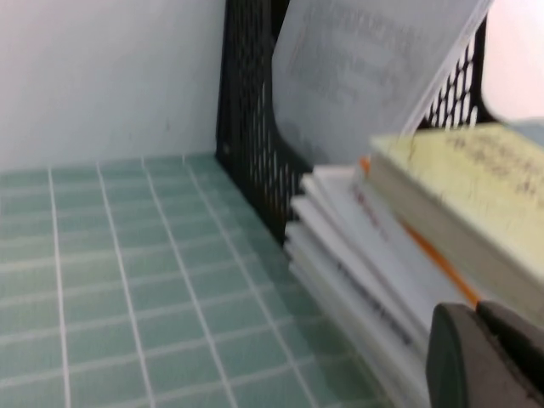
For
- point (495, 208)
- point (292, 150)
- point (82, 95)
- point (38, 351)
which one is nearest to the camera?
point (495, 208)

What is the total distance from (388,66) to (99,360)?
1.049 feet

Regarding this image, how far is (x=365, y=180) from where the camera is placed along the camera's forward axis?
0.357 m

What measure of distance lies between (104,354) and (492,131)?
317mm

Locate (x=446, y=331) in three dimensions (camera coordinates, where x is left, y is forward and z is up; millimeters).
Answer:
(-34, 102, -24)

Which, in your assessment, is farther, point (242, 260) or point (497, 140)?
point (242, 260)

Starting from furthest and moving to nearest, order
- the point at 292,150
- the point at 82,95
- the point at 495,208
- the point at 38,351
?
the point at 82,95 > the point at 292,150 > the point at 38,351 > the point at 495,208

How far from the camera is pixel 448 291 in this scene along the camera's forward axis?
28.0 cm

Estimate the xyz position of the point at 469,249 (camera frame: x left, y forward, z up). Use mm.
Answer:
(-104, 275, -21)

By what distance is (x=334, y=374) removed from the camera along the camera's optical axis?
36.5 cm

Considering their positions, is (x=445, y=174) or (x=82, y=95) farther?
(x=82, y=95)

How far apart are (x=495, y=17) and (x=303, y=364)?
22.15 inches

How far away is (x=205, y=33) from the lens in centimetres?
55.6

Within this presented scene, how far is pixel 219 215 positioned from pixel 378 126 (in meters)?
0.184

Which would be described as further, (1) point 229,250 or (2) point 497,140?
(1) point 229,250

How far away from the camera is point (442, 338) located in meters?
0.105

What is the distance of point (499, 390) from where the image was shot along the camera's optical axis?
7.7 centimetres

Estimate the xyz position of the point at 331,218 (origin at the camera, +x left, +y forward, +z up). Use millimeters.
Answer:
(-39, 352, -5)

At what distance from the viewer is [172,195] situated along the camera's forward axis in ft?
1.797

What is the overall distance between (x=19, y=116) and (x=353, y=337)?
0.405 meters

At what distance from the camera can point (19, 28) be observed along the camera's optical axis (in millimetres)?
479

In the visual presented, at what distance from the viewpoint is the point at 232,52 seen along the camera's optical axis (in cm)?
54.5
